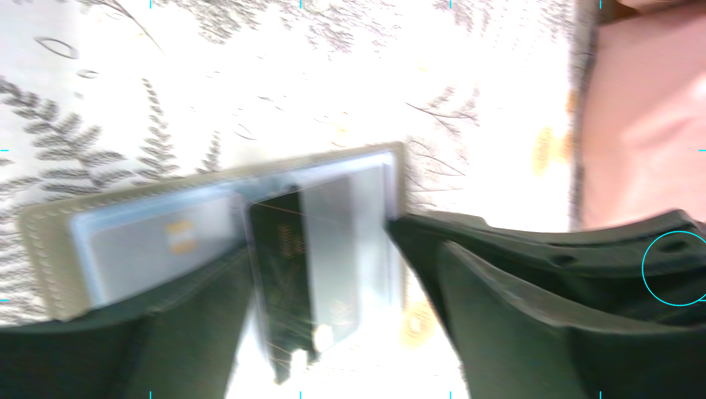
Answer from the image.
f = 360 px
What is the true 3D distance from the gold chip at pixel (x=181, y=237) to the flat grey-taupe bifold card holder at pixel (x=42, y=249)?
3.9 centimetres
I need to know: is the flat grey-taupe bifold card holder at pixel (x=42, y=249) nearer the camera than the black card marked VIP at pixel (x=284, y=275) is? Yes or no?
Yes.
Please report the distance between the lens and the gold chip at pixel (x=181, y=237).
Approximately 12.8 centimetres.
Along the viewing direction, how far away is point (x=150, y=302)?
Somewhere near 8.3 centimetres.
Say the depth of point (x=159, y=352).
About 7.5 centimetres.
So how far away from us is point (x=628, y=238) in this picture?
I'd say 13.8 centimetres.
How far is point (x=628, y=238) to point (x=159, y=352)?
approx 16.2 centimetres
